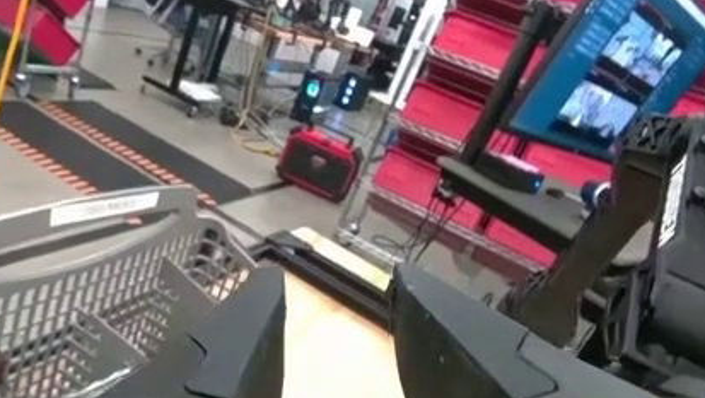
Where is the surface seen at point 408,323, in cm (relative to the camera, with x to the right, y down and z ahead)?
(0.9, 2.1, 9.5)

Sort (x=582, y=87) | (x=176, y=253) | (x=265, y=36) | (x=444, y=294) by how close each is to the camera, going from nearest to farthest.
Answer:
(x=444, y=294) < (x=176, y=253) < (x=582, y=87) < (x=265, y=36)

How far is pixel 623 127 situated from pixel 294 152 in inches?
91.46

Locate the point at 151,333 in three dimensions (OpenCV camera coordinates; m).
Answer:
(-0.163, 0.109, 0.430)

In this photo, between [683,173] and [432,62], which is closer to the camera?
[683,173]

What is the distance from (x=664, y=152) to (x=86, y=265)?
470 millimetres

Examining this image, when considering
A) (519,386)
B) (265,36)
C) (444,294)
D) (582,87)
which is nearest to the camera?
(519,386)

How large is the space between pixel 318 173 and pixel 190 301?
3130mm

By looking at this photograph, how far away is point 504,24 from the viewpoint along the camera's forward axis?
240.8 cm

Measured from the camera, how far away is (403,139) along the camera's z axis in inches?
103.25

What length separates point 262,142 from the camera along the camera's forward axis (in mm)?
4162

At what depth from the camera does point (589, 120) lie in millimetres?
1379

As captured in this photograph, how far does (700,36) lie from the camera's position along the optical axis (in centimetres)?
142.1

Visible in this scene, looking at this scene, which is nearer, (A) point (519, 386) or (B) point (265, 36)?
(A) point (519, 386)

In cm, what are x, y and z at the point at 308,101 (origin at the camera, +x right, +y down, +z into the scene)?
(-40.6, -85.9, 488.6)

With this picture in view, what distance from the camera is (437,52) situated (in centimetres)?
247.6

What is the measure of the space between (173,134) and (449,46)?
1961 millimetres

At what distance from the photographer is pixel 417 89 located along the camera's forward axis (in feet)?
8.468

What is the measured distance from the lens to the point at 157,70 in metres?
4.476

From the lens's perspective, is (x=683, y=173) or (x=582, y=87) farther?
(x=582, y=87)

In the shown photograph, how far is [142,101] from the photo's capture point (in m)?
3.898

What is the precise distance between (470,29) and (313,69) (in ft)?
8.984

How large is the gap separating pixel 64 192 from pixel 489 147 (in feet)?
6.159
